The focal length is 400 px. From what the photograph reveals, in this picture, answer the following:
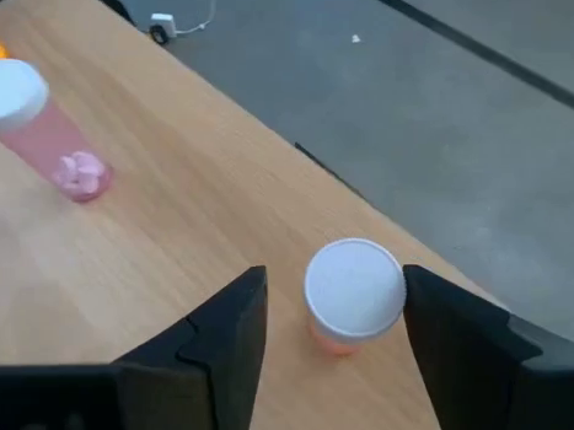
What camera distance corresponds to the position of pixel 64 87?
21.1 cm

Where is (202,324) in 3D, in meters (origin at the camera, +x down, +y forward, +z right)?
(0.020, 0.072, -0.015)

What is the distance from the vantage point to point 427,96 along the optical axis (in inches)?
56.41

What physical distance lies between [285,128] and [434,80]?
1.950ft

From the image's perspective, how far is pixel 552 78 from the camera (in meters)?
1.45

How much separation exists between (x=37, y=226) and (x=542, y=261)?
1328 mm

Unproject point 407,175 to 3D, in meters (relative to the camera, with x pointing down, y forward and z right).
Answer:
(-0.133, 1.304, 0.400)

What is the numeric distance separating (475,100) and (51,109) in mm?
1539

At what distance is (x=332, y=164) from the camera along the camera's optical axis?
1336mm

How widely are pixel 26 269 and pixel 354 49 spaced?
1.58 meters

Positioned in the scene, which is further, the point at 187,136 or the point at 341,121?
the point at 341,121

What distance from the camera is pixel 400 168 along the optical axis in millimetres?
1314

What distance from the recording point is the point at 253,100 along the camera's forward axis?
1465mm

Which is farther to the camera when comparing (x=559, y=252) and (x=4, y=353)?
(x=559, y=252)

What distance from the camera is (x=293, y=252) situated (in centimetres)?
16.9

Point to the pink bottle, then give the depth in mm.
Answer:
[26,119], 132 mm

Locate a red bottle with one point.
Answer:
(353, 294)

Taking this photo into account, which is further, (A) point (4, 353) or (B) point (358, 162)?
(B) point (358, 162)

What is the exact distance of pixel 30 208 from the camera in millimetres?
182
